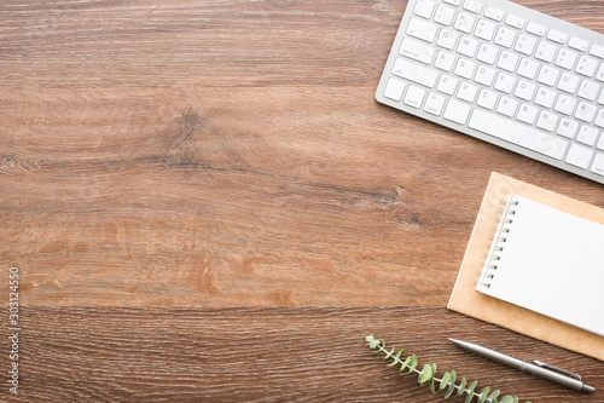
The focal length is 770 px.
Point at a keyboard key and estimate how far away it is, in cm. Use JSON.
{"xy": [518, 133], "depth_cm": 71.1}
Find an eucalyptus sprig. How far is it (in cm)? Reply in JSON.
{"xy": [434, 380], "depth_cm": 70.6}
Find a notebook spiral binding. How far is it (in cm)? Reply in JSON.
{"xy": [497, 242], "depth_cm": 71.0}
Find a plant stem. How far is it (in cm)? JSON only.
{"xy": [436, 379], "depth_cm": 70.4}
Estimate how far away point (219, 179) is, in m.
0.72
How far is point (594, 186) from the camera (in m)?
0.71
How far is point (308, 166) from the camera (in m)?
0.73
